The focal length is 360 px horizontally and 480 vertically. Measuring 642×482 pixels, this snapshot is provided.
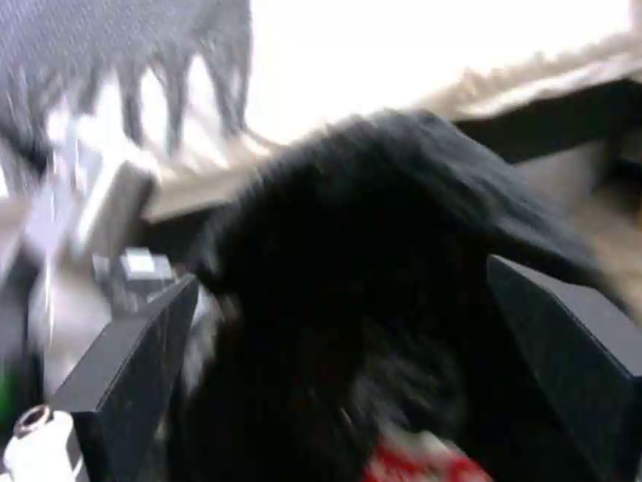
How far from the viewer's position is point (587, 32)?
722 millimetres

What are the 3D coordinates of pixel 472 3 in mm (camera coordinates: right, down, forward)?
(253, -298, 604)

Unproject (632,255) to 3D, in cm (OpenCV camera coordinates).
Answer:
(77.8, 2.7, 91.4)

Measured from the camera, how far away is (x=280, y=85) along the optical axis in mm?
487

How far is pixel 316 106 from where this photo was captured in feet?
1.71

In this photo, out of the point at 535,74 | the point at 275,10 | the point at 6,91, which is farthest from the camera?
the point at 535,74

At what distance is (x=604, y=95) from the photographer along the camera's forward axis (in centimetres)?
89.1

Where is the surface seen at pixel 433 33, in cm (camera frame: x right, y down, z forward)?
(17.8, -24.7, 57.4)

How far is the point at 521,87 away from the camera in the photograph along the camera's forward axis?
69.9cm

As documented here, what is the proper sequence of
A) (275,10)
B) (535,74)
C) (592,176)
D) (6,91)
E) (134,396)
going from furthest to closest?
(592,176) → (535,74) → (275,10) → (6,91) → (134,396)

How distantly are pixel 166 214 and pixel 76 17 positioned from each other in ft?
0.69

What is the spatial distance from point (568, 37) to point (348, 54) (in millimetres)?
490

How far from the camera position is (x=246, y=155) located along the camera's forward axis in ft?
1.62

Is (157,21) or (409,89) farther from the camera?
(409,89)

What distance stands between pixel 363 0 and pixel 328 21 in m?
0.06

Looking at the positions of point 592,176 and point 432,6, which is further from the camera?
point 592,176

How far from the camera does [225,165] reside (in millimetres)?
491

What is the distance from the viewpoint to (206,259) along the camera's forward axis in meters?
0.23

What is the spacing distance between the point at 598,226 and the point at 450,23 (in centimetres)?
76.6

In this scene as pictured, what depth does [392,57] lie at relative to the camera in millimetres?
551

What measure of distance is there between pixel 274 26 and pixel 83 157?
36.1 centimetres

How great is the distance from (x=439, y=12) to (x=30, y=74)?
21.72 inches

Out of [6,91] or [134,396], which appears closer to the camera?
[134,396]
